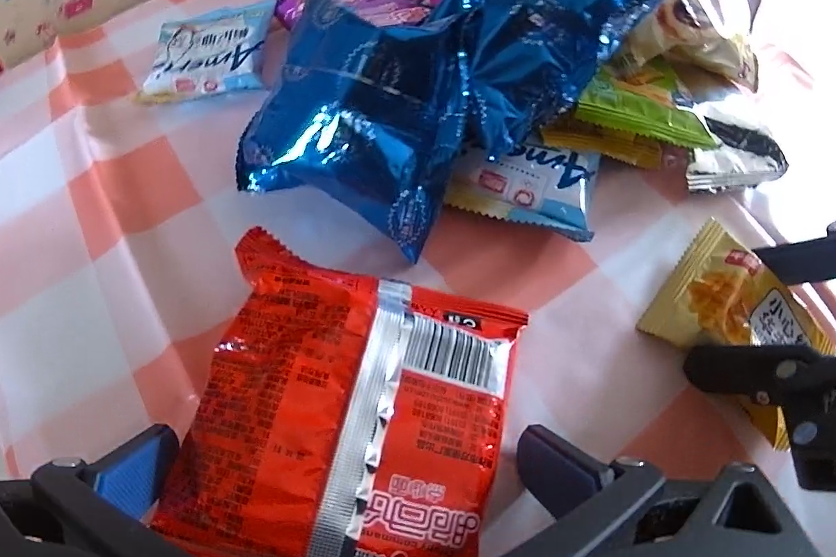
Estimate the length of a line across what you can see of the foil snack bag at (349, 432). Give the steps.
Physical size ≈ 7.9 cm
Edge pixels: (205, 388), (492, 476)
Apparent size = √((492 - 205)² + (476 - 388)²) = 300 px
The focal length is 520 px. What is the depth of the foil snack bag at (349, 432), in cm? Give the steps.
Distance from the camera = focal length × physical size / apparent size = 520 × 7.9 / 300 = 13.7 cm
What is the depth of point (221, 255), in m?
0.188
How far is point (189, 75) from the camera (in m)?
0.229
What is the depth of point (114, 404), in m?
0.160
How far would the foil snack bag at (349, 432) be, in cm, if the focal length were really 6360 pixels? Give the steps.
Distance from the camera = focal length × physical size / apparent size = 6360 × 7.9 / 300 = 167.5 cm
